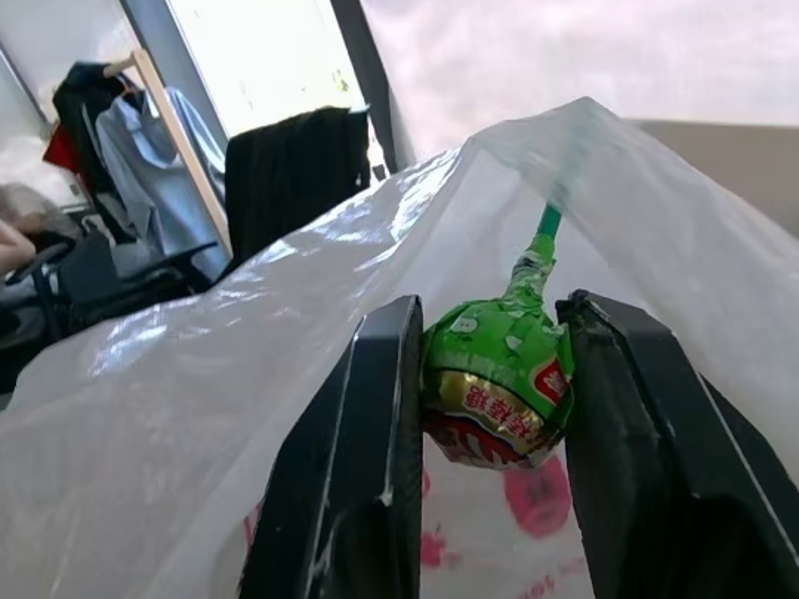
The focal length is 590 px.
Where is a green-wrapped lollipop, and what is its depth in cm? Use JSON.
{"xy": [497, 386], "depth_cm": 7.9}
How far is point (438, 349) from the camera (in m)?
0.087
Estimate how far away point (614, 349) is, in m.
0.075
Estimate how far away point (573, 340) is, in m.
0.087
